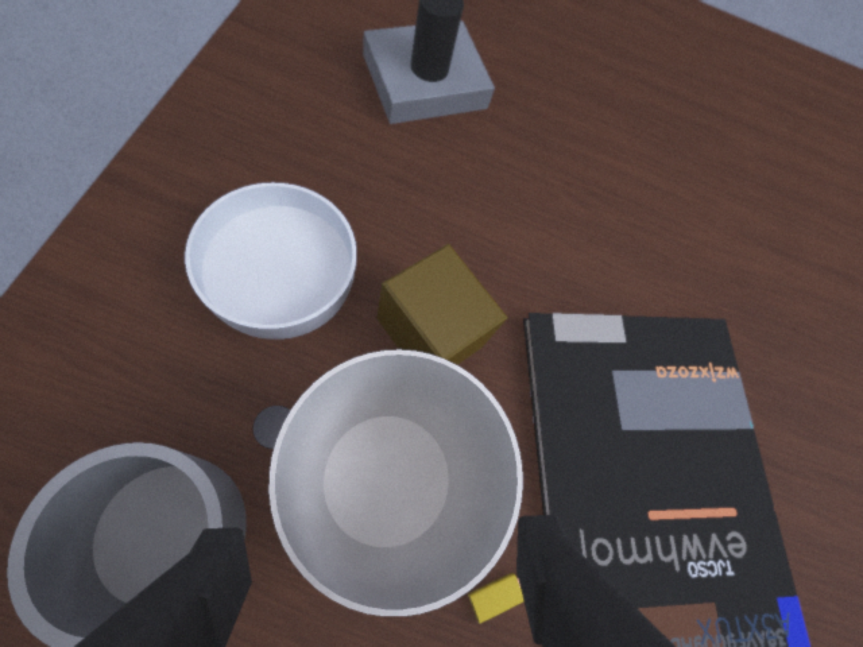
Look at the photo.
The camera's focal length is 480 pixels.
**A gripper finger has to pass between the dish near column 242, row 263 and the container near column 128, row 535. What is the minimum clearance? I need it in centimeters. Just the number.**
6.0

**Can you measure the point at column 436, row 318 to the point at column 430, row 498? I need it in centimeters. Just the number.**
8.7

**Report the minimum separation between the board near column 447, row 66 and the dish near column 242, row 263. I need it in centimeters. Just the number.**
8.3

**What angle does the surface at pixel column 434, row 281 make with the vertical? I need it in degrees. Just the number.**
90

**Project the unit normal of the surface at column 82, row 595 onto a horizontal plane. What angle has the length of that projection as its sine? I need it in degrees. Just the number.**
89

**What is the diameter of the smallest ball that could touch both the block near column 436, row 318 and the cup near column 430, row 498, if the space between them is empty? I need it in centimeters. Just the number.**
0.7

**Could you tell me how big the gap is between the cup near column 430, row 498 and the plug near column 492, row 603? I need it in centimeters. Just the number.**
2.9

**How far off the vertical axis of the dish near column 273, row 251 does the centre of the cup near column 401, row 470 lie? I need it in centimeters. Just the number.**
12.3

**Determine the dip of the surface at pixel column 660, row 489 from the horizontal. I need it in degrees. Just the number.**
0

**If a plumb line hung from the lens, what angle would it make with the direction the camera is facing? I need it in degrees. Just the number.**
22

